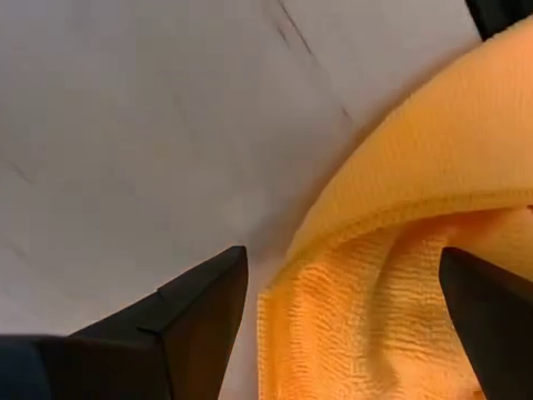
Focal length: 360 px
Find: distance between gripper tips and the orange cloth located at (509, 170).
Answer: ~5.2 cm
